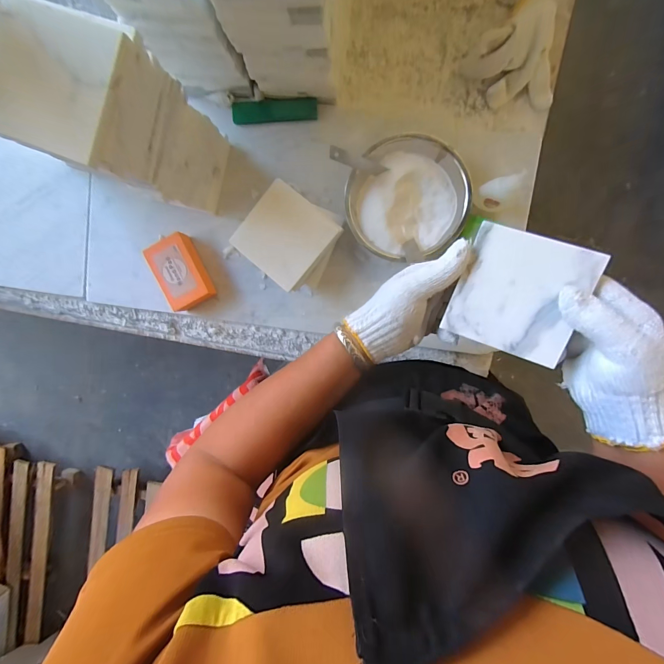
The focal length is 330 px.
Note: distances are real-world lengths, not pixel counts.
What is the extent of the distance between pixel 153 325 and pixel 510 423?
491 mm

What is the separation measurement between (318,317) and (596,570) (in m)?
0.37

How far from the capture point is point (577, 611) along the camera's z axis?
0.497 ft

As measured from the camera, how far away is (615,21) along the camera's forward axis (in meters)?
1.09

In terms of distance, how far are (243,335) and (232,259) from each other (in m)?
0.11

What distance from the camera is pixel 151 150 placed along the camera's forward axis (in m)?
0.31

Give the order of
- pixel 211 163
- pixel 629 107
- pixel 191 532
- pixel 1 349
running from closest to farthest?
pixel 191 532, pixel 211 163, pixel 629 107, pixel 1 349

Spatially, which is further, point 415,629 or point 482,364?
point 482,364

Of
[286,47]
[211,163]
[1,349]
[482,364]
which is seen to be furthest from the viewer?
[1,349]

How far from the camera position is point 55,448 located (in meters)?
1.38

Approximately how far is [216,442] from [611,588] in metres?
0.29

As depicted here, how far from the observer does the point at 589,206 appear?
120.9 cm

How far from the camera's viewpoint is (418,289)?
11.45 inches

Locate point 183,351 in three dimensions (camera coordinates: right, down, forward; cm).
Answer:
(-62.4, 8.3, 136.8)

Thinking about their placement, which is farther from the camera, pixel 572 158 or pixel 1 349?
pixel 1 349

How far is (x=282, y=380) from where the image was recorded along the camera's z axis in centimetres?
32.2

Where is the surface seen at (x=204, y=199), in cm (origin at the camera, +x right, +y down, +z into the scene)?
(-17.0, -17.6, 43.5)

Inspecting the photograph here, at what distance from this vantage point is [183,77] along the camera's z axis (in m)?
0.41

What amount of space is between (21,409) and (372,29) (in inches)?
72.62

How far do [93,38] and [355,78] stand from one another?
0.31m

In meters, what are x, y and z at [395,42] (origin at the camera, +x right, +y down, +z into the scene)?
(0.082, -0.377, 0.425)

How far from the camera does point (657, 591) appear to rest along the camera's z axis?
0.16 metres

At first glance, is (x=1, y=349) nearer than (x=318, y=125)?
No
